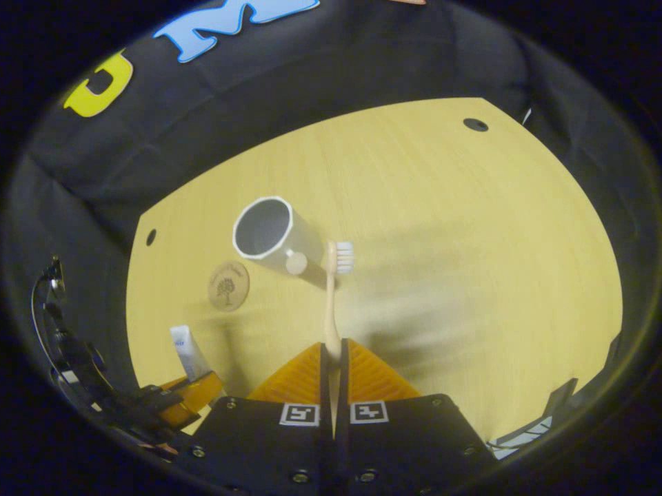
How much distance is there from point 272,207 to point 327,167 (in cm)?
19.3

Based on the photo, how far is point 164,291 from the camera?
1.265ft

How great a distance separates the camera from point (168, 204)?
52.8cm

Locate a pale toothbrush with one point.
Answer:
(332,297)

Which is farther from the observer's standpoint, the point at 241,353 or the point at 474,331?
the point at 241,353

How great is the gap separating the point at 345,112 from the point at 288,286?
0.556m

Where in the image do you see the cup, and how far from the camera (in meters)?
[270,236], 0.285 meters

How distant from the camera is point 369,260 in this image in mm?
300

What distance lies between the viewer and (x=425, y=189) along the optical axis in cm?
32.7

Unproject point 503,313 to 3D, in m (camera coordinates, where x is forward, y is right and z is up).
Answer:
(0.212, 0.216, -0.084)

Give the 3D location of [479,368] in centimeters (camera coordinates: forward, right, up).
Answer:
(19.1, 18.1, -15.6)

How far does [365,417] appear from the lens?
58 millimetres

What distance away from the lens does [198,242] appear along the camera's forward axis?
416 millimetres

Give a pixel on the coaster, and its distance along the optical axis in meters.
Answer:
(229, 284), 0.343 meters

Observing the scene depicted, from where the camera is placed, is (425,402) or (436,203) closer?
(425,402)

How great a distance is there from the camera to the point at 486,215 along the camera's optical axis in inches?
11.08

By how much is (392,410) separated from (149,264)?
612 millimetres

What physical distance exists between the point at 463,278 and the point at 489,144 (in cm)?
33.5

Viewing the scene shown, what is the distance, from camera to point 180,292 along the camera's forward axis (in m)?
0.371

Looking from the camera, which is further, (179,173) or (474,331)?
(179,173)

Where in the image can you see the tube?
(183, 350)
